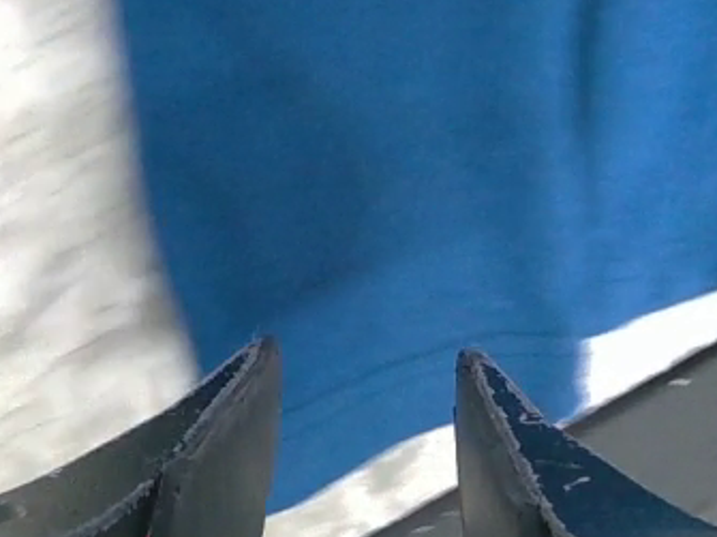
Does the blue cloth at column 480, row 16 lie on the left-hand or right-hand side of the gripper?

Right

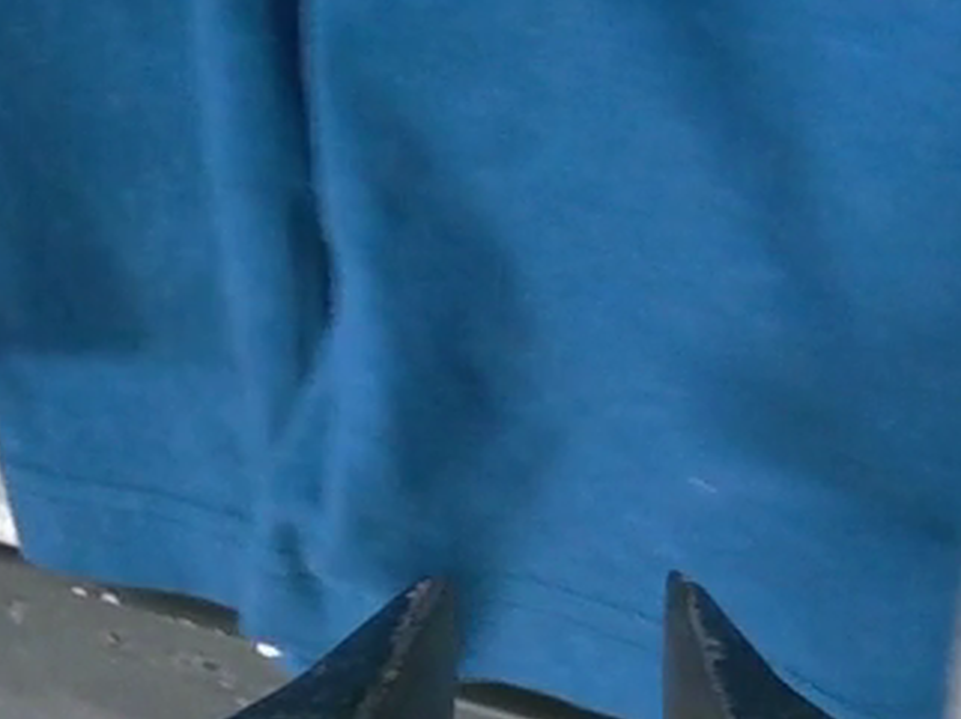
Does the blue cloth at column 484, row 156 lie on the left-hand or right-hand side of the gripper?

Left

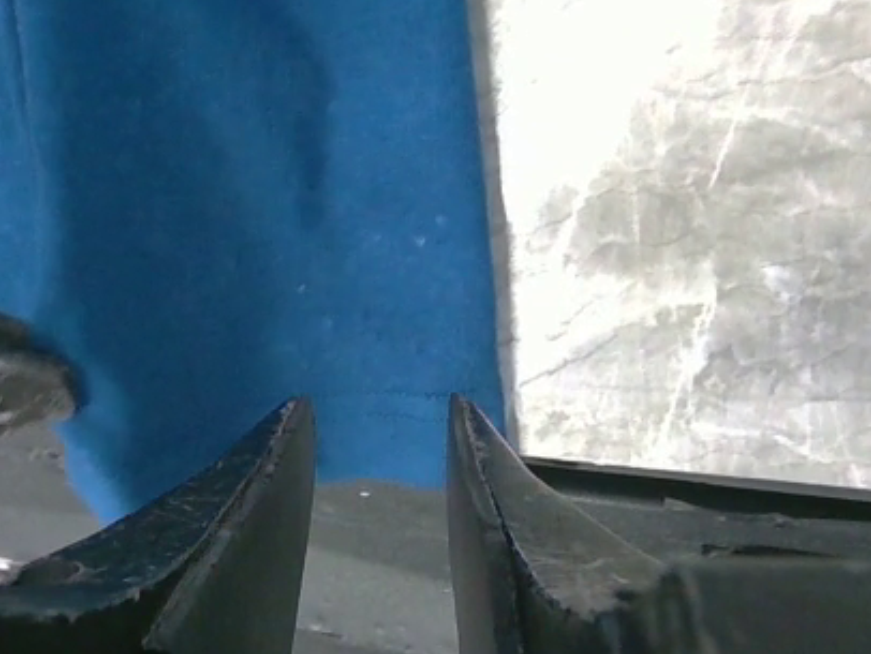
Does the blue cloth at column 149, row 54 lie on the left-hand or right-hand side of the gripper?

Left

